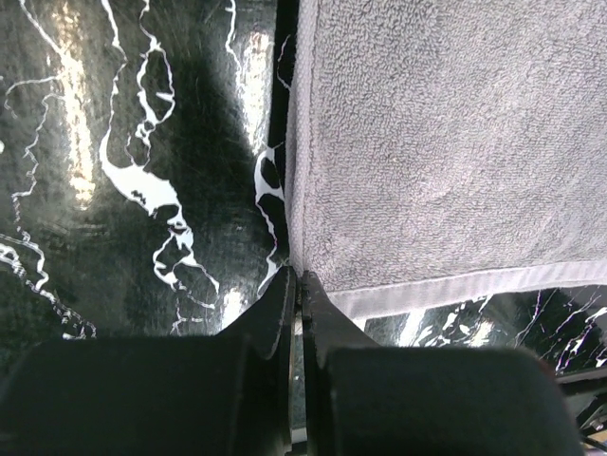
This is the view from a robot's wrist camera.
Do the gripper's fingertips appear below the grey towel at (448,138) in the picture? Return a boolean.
true
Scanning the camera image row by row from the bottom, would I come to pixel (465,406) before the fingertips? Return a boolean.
true
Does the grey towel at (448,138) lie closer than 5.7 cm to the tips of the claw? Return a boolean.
false
